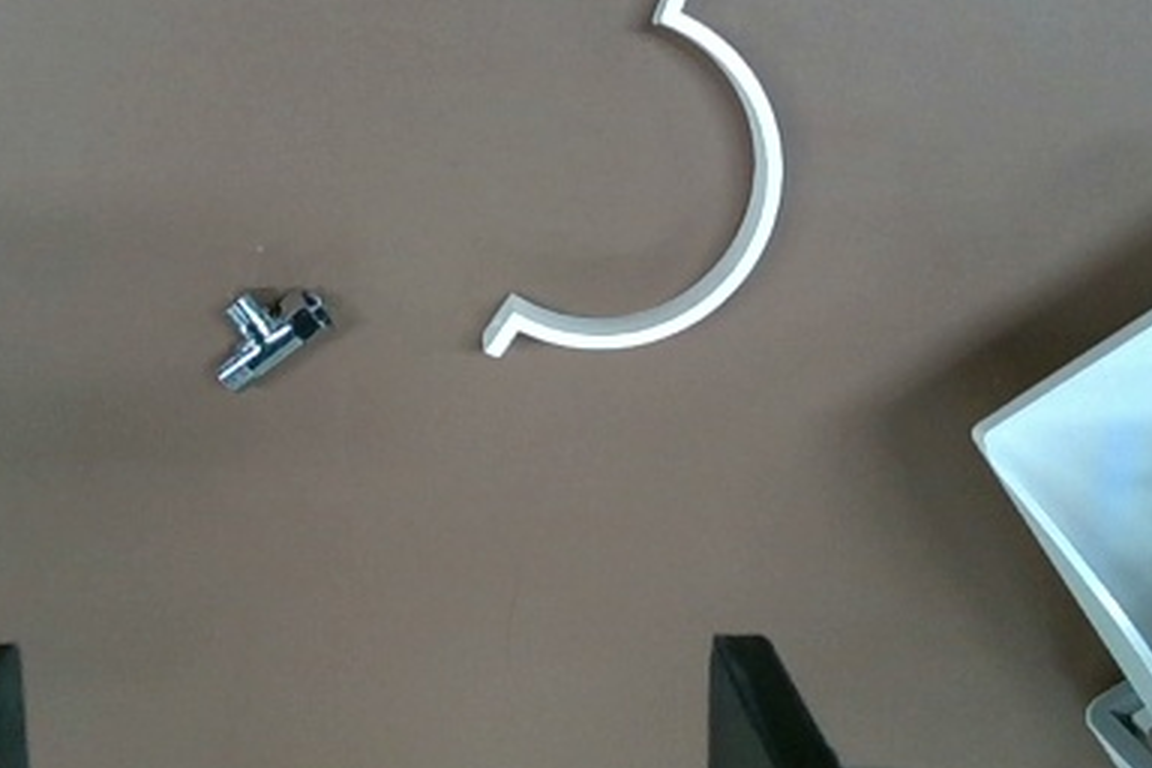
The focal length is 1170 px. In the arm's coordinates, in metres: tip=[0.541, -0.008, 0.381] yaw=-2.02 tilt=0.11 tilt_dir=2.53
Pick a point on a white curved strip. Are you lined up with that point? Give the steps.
White curved strip: pixel (520, 319)
Where the gripper would land: (439, 199)
Gap right in the image ≈ 0.037 m
Gap up in the image ≈ -0.053 m
Image right, in the arm's axes = (cos(yaw), sin(yaw)) = (cos(-2.02), sin(-2.02)) = (-0.434, -0.901)
Image up, in the arm's axes = (-sin(yaw), cos(yaw)) = (0.901, -0.434)
Move = gap right · image right + gap up · image up = 0.037 · (-0.434, -0.901) + (-0.053) · (0.901, -0.434) = (-0.064, -0.010) m
New position = tip + move = (0.541, -0.008) + (-0.064, -0.010) = (0.477, -0.018) m
Distance to move = √((-0.064)² + (-0.010)²) = 0.065 m
Lined up (within 0.02 m)? 0.065 ≥ 0.02, so no
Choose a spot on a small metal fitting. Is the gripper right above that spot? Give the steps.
Small metal fitting: pixel (274, 331)
Where the gripper would land: (439, 199)
Gap right in the image ≈ -0.076 m
Gap up in the image ≈ -0.057 m
Image right, in the arm's axes = (cos(yaw), sin(yaw)) = (cos(-2.02), sin(-2.02)) = (-0.434, -0.901)
Image up, in the arm's axes = (-sin(yaw), cos(yaw)) = (0.901, -0.434)
Move = gap right · image right + gap up · image up = -0.076 · (-0.434, -0.901) + (-0.057) · (0.901, -0.434) = (-0.018, 0.093) m
New position = tip + move = (0.541, -0.008) + (-0.018, 0.093) = (0.523, 0.085) m
Distance to move = √((-0.018)² + 0.093²) = 0.095 m
Lined up (within 0.02 m)? 0.095 ≥ 0.02, so no
